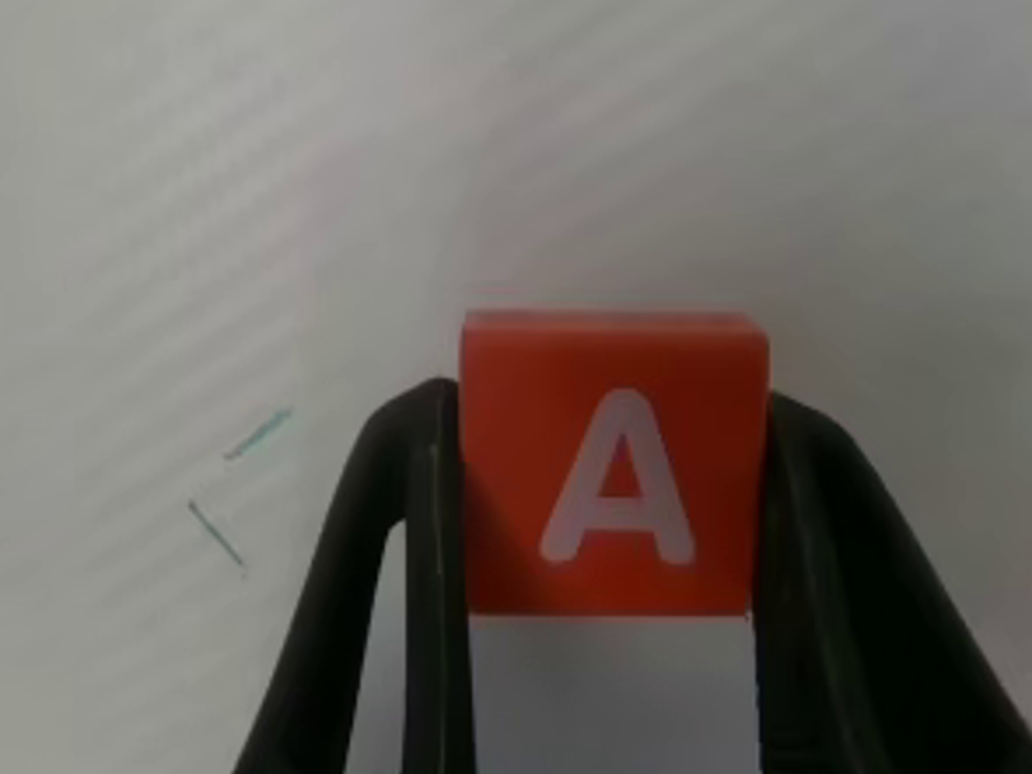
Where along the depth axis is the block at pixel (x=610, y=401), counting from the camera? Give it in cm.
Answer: 11.0
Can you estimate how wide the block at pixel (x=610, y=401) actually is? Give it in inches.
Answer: 1.1
